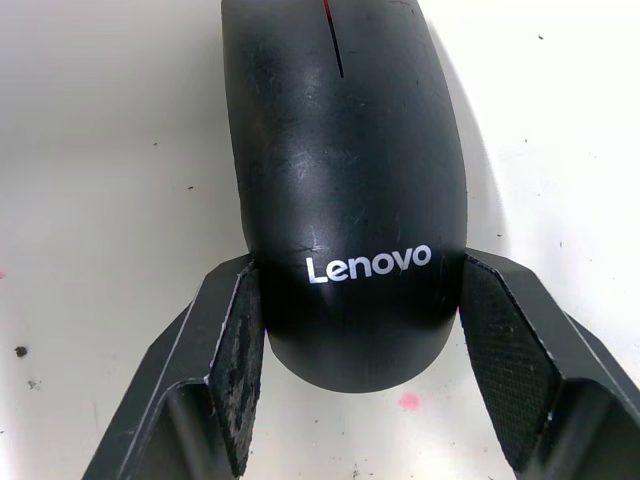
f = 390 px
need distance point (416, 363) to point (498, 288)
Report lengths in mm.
27 millimeters.
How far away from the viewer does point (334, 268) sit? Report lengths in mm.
78 millimeters.
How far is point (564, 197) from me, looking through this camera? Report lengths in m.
0.126 meters.
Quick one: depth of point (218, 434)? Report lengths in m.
0.060 meters.
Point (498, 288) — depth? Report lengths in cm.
7.2 centimeters.
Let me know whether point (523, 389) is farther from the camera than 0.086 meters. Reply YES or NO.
NO.
